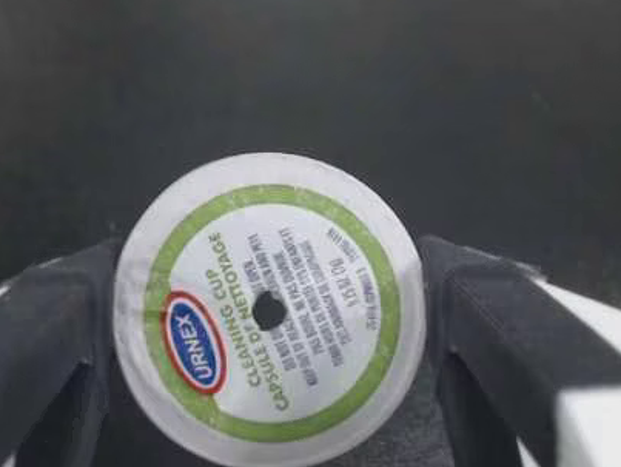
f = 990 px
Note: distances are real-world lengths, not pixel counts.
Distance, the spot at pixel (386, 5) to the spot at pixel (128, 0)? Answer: 9.3 cm
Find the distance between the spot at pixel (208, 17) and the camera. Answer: 35.0 cm
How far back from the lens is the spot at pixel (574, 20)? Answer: 36.4 cm
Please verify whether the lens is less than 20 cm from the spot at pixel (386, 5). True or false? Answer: False
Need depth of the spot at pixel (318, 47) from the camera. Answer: 34.9 cm
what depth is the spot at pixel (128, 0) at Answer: 35.1 cm
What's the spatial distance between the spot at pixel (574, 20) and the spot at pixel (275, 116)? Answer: 12.0 cm
